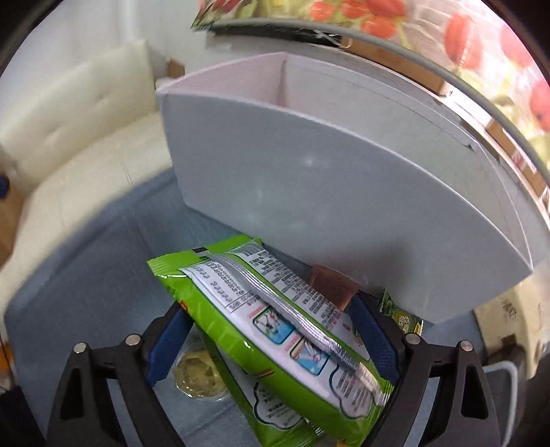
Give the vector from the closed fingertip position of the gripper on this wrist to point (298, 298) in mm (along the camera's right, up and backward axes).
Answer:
(13, 3, 19)

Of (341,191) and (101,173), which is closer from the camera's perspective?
(341,191)

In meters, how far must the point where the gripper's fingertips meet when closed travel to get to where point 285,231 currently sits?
0.047

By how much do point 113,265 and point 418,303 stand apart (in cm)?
26.8

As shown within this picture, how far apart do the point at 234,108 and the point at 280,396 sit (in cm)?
13.8

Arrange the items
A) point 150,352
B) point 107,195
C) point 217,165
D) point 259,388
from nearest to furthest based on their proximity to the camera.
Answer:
1. point 150,352
2. point 259,388
3. point 217,165
4. point 107,195

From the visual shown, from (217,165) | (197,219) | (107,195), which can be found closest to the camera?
(217,165)

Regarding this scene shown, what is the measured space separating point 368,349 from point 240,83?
23.8 centimetres

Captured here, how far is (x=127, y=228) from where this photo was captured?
0.177 meters

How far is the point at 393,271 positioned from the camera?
0.407 feet

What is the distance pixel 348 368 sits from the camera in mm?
83

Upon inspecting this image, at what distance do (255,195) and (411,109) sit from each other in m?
0.229

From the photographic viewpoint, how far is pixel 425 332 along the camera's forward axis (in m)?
0.146

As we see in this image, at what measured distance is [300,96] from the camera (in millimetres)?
242

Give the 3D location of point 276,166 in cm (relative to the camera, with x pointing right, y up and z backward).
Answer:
(0.3, 3.8, -10.8)

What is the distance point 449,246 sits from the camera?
3.34 inches

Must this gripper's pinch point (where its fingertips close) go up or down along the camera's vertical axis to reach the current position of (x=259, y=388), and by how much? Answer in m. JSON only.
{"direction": "down", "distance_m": 0.037}

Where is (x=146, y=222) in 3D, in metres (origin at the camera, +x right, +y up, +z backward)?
(-0.123, 0.015, -0.183)

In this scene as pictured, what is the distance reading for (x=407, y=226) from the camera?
0.307ft

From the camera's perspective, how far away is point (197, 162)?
0.136 m

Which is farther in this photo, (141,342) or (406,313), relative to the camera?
(406,313)

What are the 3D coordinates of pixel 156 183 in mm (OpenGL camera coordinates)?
(-131, 61, -211)

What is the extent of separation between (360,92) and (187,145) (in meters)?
0.218

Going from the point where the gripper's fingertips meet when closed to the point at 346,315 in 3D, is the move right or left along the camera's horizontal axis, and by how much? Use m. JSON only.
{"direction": "right", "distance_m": 0.043}

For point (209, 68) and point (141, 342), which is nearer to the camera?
point (141, 342)

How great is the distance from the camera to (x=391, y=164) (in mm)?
75

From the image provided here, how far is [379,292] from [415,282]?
3.6 cm
